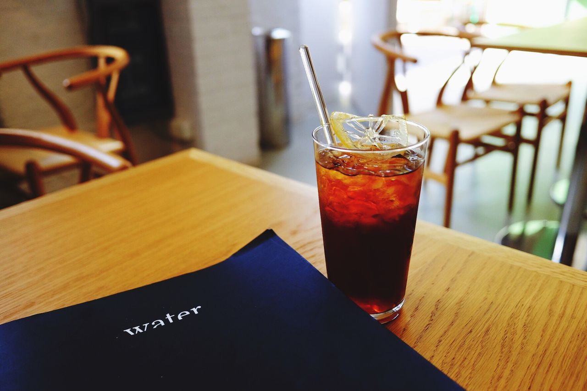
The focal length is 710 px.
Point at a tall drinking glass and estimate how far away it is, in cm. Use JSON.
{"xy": [370, 217], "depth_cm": 52.6}
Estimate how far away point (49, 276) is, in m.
0.632
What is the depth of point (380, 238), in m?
0.530
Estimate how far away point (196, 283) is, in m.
0.572
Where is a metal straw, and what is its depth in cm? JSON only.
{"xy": [317, 94], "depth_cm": 56.0}
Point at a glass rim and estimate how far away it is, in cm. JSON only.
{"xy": [374, 151], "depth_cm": 50.3}
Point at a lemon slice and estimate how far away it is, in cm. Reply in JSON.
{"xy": [340, 129], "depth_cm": 55.3}
